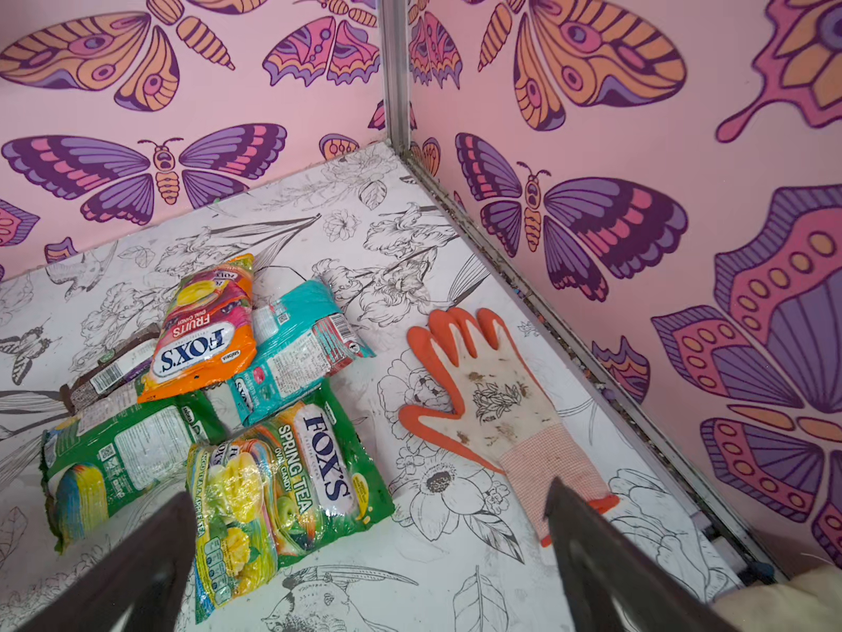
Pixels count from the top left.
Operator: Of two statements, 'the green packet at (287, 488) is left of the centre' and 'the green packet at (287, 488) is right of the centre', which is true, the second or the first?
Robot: The first
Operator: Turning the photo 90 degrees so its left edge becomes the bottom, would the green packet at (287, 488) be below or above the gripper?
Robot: Below
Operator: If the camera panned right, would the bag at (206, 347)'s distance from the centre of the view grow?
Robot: Yes
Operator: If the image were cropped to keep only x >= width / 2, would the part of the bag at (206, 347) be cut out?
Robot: Yes
